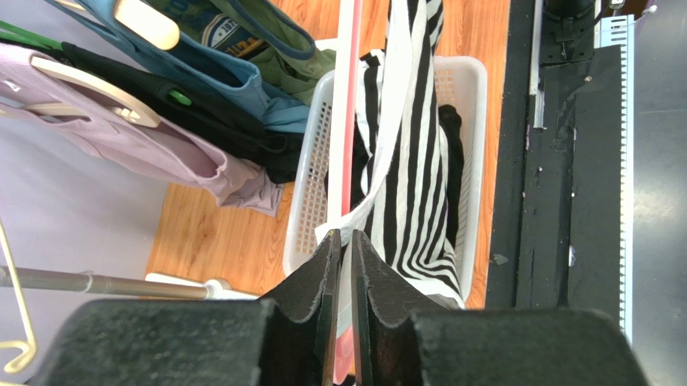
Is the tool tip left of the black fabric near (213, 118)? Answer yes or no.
no
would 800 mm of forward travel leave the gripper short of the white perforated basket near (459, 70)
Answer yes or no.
no
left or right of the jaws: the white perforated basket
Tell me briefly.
Right, that's it.
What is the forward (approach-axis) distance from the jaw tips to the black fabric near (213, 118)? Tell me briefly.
I'd say 260 mm.
